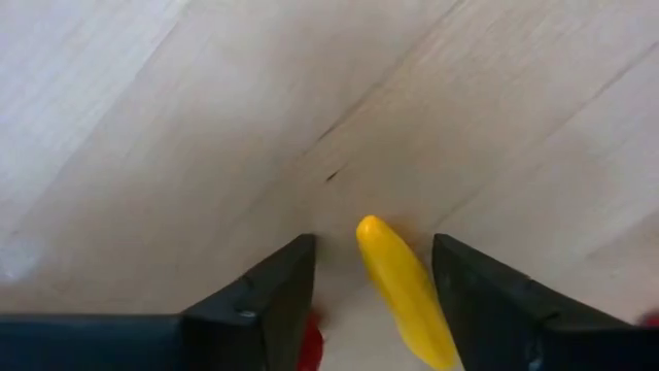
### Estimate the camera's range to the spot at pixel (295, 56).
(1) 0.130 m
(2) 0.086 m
2

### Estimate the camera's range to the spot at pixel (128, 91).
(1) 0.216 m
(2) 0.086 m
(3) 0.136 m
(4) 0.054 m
2

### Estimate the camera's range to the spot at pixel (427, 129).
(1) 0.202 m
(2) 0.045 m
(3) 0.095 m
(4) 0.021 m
3

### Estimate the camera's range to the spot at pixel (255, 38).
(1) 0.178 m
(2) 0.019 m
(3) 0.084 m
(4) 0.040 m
3

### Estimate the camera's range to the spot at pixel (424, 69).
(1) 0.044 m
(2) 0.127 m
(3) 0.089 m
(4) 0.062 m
3

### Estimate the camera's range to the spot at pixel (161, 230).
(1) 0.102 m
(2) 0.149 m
1

